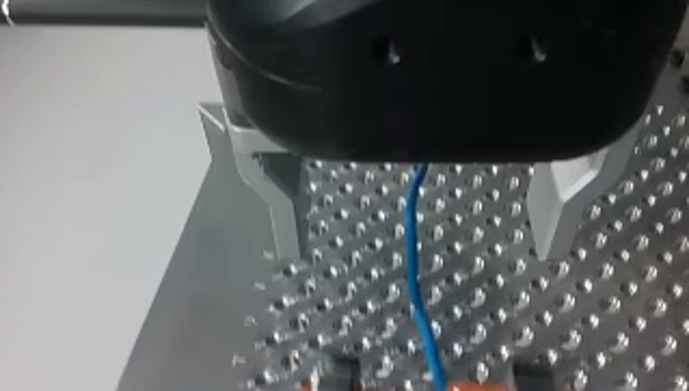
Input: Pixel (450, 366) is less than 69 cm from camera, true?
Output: Yes.
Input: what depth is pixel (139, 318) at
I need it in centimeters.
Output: 31.9
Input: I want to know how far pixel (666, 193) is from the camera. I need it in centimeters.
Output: 34.5
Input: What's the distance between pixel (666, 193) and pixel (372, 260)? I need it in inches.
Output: 6.4
